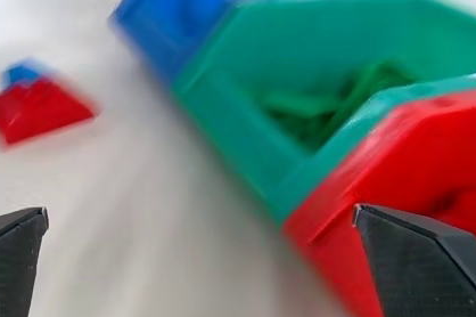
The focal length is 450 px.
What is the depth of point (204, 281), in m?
0.20
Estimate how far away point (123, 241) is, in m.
0.22
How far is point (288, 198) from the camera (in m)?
0.20
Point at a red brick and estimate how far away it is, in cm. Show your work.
Pixel: (37, 108)
Opposite edges: (31, 83), (46, 132)
Size in pixels = √((46 − 31)² + (132 − 83)²) = 51 px
Actual size ≈ 3.2 cm
Distance = focal length × actual size ÷ size in pixels = 450 × 3.2 ÷ 51 = 28.2 cm
